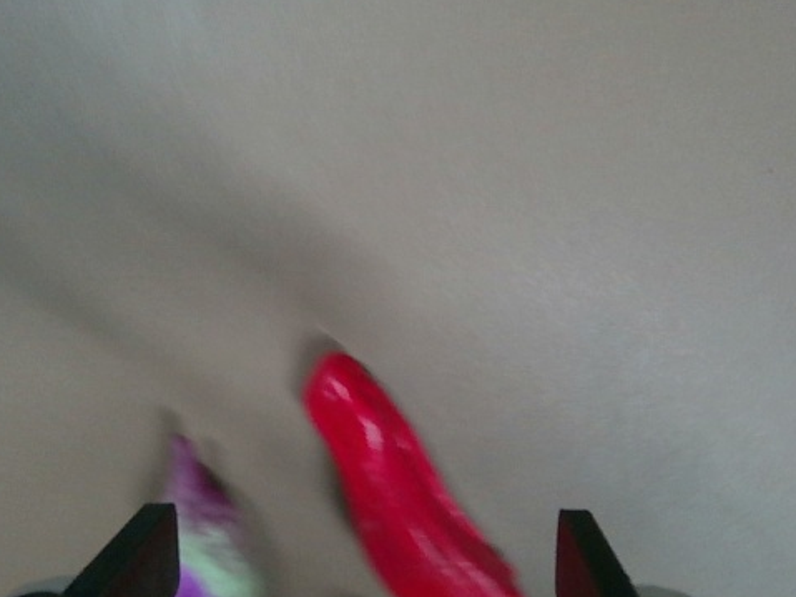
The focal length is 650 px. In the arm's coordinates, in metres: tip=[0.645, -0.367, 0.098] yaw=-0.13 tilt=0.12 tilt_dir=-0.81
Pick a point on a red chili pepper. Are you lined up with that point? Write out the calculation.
Red chili pepper: at (427, 552)
Going straight down, the gripper lands at: (363, 442)
Offset right in the picture ≈ 0.023 m
Offset up in the picture ≈ -0.041 m
Picture right, in the arm's axes = (cos(yaw), sin(yaw)) = (cos(-0.13), sin(-0.13)) = (0.992, -0.130)
Picture up, in the arm's axes = (-sin(yaw), cos(yaw)) = (0.130, 0.992)
Move = offset right · picture right + offset up · picture up = 0.023 · (0.992, -0.130) + (-0.041) · (0.130, 0.992) = (0.017, -0.044) m
Target = tip + move = (0.645, -0.367) + (0.017, -0.044) = (0.662, -0.411) m
Length of the move = √(0.017² + (-0.044)²) = 0.047 m
Lined up (within 0.02 m)? 0.047 ≥ 0.02, so no
